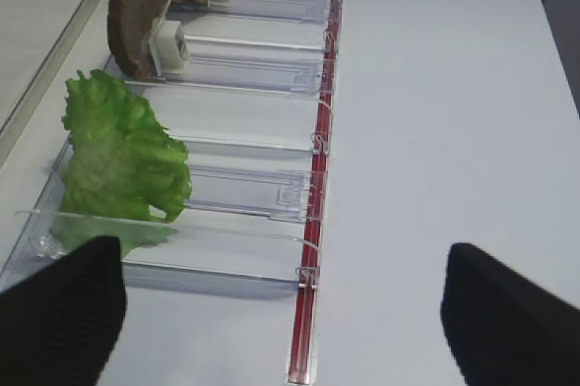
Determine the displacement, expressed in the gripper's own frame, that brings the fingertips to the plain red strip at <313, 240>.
0.017 meters to the right / 0.104 meters down / 0.187 meters forward
